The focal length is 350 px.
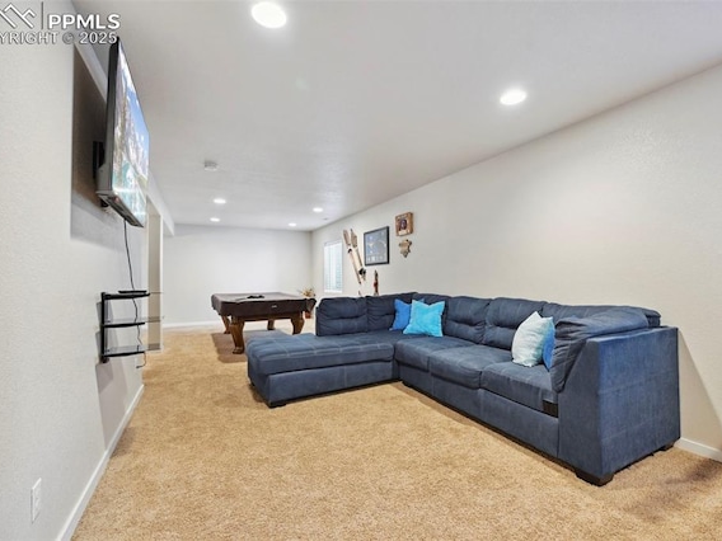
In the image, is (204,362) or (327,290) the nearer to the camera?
(204,362)

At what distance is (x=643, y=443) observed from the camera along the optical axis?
2020 millimetres

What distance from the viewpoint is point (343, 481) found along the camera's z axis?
189 cm

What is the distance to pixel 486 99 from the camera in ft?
8.25

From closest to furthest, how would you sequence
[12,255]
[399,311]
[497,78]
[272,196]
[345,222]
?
1. [12,255]
2. [497,78]
3. [399,311]
4. [272,196]
5. [345,222]

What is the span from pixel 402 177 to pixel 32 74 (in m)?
3.65

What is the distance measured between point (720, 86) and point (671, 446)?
89.9 inches

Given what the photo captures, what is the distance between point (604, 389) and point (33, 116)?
280 centimetres

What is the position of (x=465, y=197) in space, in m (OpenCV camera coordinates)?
(1.25, -0.87, 4.12)

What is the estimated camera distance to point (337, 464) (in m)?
2.07

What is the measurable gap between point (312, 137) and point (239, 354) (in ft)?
10.6

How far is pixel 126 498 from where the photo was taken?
1776mm

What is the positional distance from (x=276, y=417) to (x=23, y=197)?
2.18 meters

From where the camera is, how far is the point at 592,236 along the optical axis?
2.75 meters

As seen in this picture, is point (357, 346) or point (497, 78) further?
point (357, 346)

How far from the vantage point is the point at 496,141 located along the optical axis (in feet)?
10.8

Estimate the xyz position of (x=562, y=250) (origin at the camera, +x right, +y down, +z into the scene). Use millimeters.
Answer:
(1747, -172, 2993)

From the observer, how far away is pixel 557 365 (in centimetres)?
202

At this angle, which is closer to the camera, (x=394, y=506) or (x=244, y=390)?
(x=394, y=506)

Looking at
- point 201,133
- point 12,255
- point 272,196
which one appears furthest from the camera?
point 272,196

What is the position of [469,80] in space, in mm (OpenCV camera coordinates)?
(713, -1244, 2272)

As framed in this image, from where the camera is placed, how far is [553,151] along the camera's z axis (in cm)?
307

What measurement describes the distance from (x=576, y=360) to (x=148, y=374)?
13.8 ft
